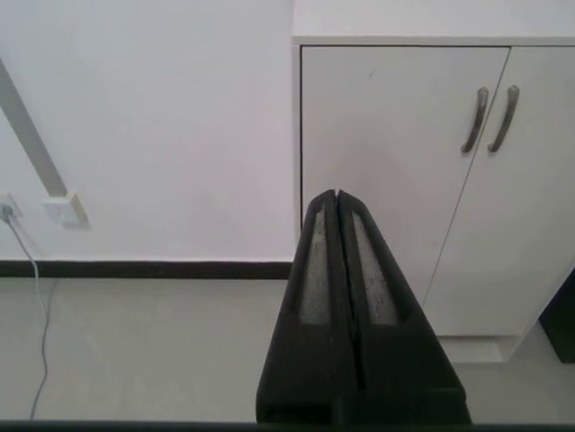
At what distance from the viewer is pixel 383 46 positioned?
0.469m

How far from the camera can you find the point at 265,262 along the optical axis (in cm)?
116.4

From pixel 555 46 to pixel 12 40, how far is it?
921 millimetres

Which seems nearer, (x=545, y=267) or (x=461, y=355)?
(x=545, y=267)

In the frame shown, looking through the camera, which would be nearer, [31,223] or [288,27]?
[288,27]

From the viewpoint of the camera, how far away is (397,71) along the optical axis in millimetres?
488

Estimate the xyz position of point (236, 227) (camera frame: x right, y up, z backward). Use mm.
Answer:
(-138, -31, -1085)

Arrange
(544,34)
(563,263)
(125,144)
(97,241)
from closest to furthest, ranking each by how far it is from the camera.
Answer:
(544,34), (563,263), (125,144), (97,241)

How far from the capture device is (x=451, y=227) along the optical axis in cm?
67.7

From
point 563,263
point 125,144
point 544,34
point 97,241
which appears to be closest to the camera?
point 544,34

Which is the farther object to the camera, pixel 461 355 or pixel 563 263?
pixel 461 355

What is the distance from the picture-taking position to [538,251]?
708mm

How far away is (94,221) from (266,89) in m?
0.614

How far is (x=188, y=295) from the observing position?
1.176m

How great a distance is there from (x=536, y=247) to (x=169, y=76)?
0.786 meters

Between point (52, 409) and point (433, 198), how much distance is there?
100.1cm

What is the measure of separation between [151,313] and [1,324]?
41.5 centimetres

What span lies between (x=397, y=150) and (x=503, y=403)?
77.3 centimetres

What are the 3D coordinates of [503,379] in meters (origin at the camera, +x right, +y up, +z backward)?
(0.560, -0.423, -0.982)

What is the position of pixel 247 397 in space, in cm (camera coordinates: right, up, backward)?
(-9.6, -43.7, -94.4)

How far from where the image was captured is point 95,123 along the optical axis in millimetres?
886

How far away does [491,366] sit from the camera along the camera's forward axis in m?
1.009

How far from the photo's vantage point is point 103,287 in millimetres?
1205
